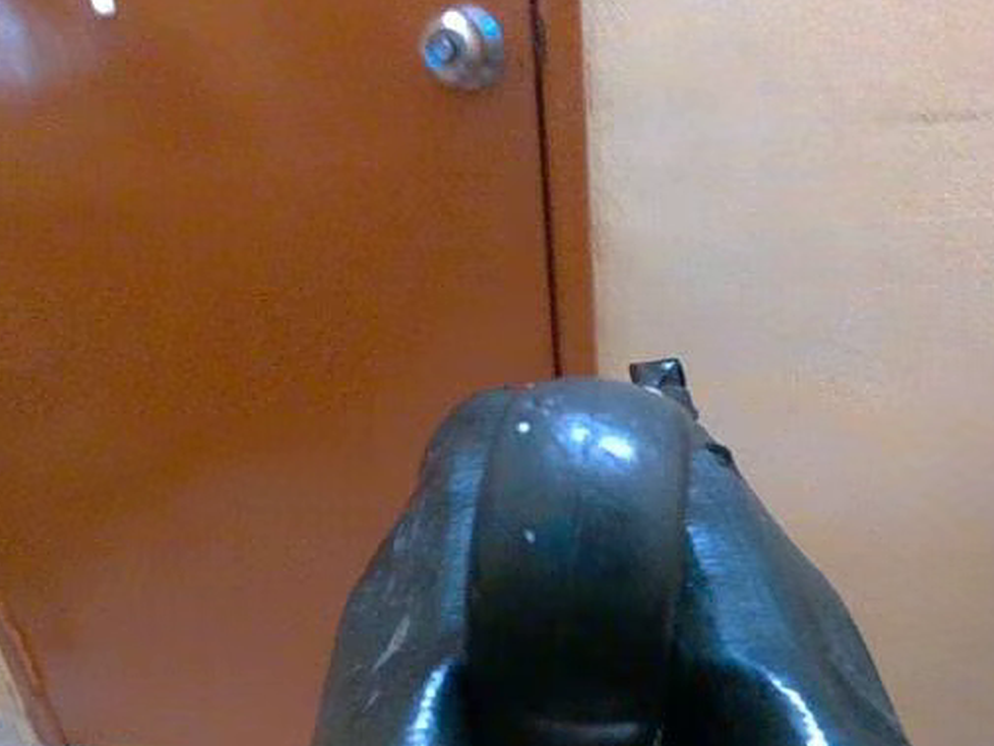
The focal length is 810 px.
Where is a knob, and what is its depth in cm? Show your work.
Location: (461, 46)
Opposite edges: (420, 47), (502, 47)
Apparent span = 502 - 420 = 82 px
Real span ≈ 6.2 cm
Depth = focal length × real span / apparent span = 810 × 6.2 / 82 = 61.2 cm
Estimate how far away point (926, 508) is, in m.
0.659
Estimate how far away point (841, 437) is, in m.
0.657
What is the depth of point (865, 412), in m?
0.643
